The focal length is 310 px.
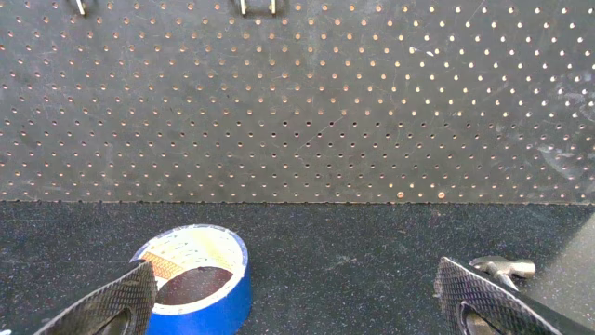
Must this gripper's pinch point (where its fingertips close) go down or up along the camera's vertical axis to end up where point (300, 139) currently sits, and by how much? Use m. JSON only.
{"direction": "up", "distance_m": 0.066}

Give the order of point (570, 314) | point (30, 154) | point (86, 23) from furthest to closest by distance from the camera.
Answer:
point (30, 154), point (86, 23), point (570, 314)

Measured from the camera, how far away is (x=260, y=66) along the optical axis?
310mm

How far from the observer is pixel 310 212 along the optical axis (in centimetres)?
36.6

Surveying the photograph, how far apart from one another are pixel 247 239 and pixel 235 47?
0.649 ft

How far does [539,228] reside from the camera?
344 millimetres

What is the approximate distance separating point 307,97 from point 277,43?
0.061m

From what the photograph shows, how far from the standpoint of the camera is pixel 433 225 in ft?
1.139

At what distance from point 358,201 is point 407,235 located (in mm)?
73

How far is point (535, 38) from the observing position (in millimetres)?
300

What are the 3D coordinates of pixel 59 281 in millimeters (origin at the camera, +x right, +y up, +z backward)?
(-219, -102, -279)

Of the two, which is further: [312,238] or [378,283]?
[312,238]

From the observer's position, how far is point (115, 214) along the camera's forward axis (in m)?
0.363

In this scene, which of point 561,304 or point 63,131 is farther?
point 63,131

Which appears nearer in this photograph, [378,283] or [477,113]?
[378,283]

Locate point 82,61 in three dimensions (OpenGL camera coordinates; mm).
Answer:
(-218, 111, -309)

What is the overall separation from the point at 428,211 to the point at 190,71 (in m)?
0.314

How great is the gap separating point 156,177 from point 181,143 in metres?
0.058

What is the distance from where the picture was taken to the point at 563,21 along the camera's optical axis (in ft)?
0.962

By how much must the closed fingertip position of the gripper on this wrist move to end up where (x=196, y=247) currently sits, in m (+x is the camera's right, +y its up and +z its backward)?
(-0.091, -0.040, -0.181)

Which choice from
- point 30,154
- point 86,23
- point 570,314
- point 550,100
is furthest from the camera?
point 30,154

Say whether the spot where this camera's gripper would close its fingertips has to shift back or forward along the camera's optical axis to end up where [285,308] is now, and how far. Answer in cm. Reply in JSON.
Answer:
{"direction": "forward", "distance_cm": 15.8}

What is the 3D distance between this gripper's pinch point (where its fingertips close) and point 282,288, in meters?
0.190

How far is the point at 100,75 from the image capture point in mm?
316

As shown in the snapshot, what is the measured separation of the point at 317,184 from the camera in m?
0.372

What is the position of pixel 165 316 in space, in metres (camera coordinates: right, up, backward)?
(-0.086, -0.097, -0.200)

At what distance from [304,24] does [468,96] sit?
0.620ft
